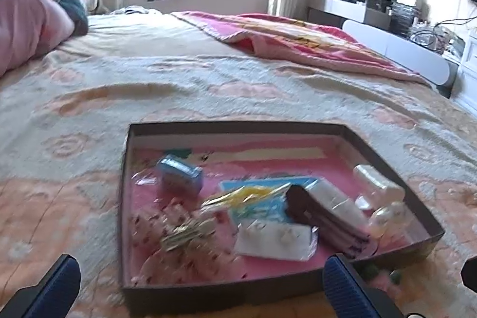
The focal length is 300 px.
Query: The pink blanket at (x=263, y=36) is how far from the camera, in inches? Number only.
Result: 30.4
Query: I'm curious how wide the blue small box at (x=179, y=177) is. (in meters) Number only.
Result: 0.030
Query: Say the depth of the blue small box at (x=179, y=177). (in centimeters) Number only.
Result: 28.2
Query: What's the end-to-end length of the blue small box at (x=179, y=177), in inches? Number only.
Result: 1.9
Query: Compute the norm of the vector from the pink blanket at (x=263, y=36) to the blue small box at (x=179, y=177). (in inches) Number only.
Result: 26.1
